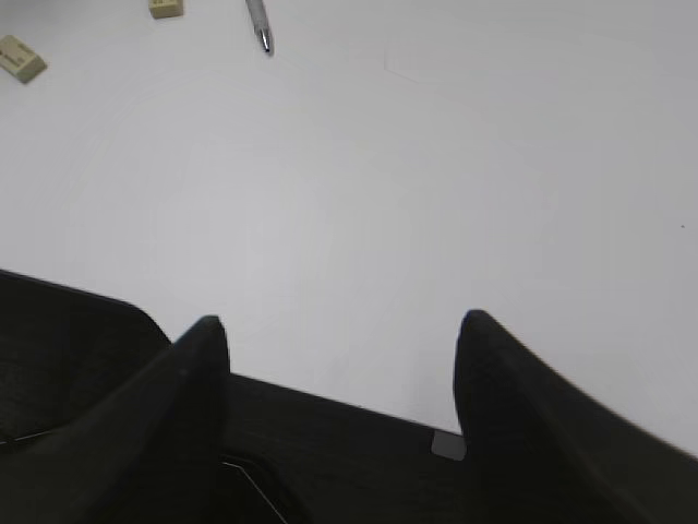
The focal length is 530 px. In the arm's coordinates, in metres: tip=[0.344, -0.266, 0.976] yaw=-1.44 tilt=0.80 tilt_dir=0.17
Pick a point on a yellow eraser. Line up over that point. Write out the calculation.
Yellow eraser: pixel (20, 60)
Spot straight below the gripper: (355, 410)
Gap right in the image ≈ -0.226 m
Gap up in the image ≈ 0.234 m
Image right, in the arm's axes = (cos(yaw), sin(yaw)) = (cos(-1.44), sin(-1.44)) = (0.130, -0.991)
Image up, in the arm's axes = (-sin(yaw), cos(yaw)) = (0.991, 0.130)
Move = gap right × image right + gap up × image up = -0.226 × (0.130, -0.991) + 0.234 × (0.991, 0.130) = (0.203, 0.254) m
Target = tip + move = (0.344, -0.266) + (0.203, 0.254) = (0.547, -0.012) m
Distance to move = √(0.203² + 0.254²) = 0.325 m
Lined up before moving (within 0.02 m)? 0.325 ≥ 0.02, so no
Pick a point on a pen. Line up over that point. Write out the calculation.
Pen: pixel (267, 43)
Spot straight below the gripper: (355, 410)
Gap right in the image ≈ -0.059 m
Gap up in the image ≈ 0.252 m
Image right, in the arm's axes = (cos(yaw), sin(yaw)) = (cos(-1.44), sin(-1.44)) = (0.130, -0.991)
Image up, in the arm's axes = (-sin(yaw), cos(yaw)) = (0.991, 0.130)
Move = gap right × image right + gap up × image up = -0.059 × (0.130, -0.991) + 0.252 × (0.991, 0.130) = (0.242, 0.091) m
Target = tip + move = (0.344, -0.266) + (0.242, 0.091) = (0.586, -0.175) m
Distance to move = √(0.242² + 0.091²) = 0.259 m
Lined up before moving (within 0.02 m)? 0.259 ≥ 0.02, so no
